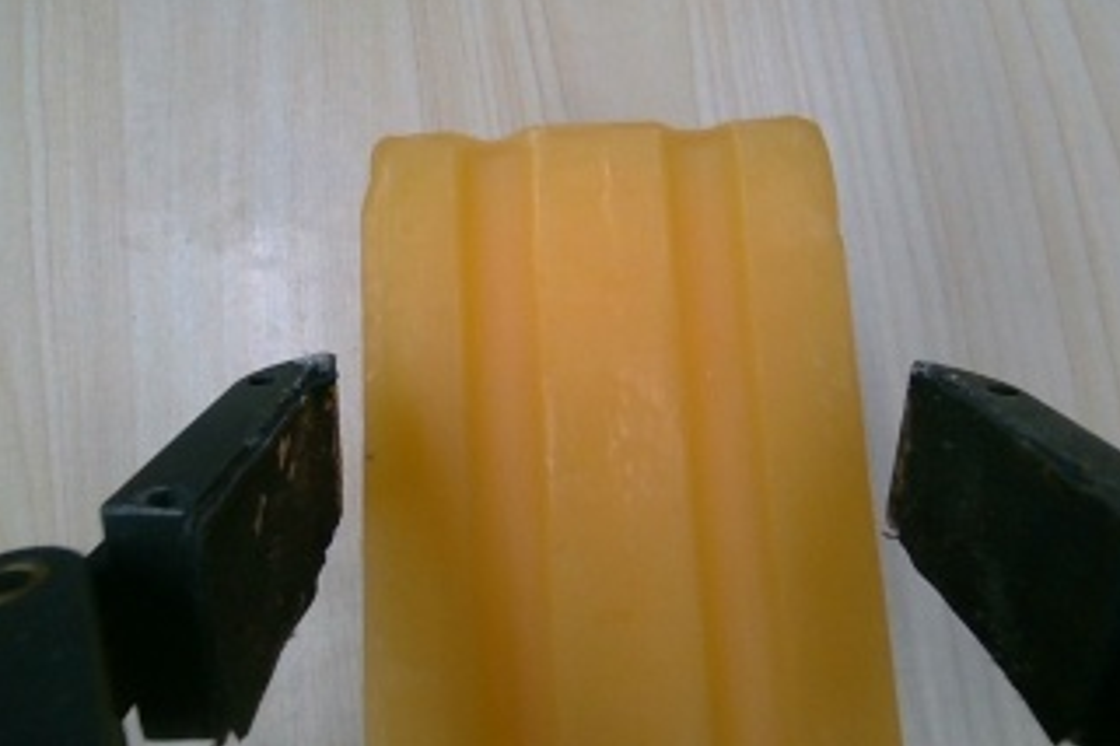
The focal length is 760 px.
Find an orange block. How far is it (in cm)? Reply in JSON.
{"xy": [621, 544], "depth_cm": 10.4}
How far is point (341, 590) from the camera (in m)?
0.19
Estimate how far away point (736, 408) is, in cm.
10.8
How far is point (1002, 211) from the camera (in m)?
0.20
